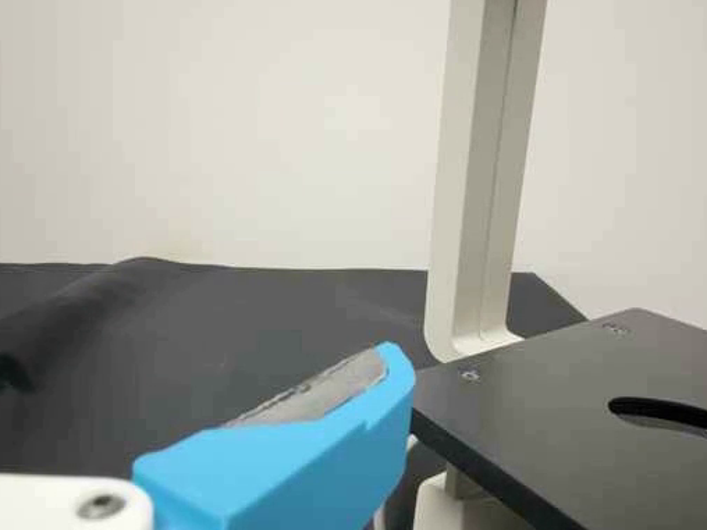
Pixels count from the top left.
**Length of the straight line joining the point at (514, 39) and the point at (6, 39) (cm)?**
103.3 cm.

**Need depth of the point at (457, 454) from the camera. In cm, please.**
21.8 cm.

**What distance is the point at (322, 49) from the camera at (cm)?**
102.2 cm.

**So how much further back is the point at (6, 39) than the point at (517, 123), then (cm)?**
72.4 cm.

